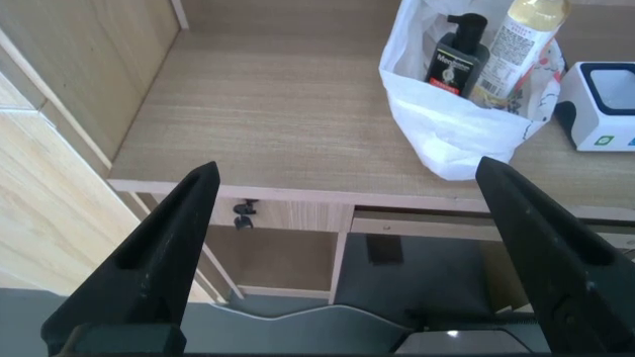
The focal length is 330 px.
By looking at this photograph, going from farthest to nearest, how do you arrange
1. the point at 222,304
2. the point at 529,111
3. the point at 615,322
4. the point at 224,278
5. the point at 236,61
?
the point at 222,304, the point at 224,278, the point at 236,61, the point at 529,111, the point at 615,322

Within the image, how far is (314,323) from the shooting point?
0.975 metres

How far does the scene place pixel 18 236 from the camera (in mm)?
603

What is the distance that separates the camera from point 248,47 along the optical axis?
0.559 m

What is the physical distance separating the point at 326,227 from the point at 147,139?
0.932 ft

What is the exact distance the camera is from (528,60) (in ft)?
1.408

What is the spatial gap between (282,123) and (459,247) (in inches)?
35.38

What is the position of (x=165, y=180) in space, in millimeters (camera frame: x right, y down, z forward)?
(-186, 3, 405)

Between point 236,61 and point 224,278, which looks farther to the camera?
point 224,278

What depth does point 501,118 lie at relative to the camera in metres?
0.369

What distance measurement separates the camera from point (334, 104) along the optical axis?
1.594ft

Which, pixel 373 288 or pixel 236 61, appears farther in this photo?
pixel 373 288

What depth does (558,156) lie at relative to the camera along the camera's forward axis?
446mm

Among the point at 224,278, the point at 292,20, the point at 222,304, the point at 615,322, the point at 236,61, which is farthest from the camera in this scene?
the point at 222,304

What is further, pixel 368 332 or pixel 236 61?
pixel 368 332

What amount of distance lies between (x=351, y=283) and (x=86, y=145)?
2.777 ft

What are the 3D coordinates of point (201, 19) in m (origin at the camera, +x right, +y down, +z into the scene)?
(-0.209, -0.286, 0.601)

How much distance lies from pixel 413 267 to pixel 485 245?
0.832 ft

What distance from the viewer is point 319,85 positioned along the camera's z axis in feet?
1.672

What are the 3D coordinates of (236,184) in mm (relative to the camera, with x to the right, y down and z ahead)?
(-99, 8, 403)

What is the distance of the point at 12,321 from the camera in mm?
1017

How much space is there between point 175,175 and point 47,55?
169 mm

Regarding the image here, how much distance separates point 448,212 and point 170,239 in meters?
0.457
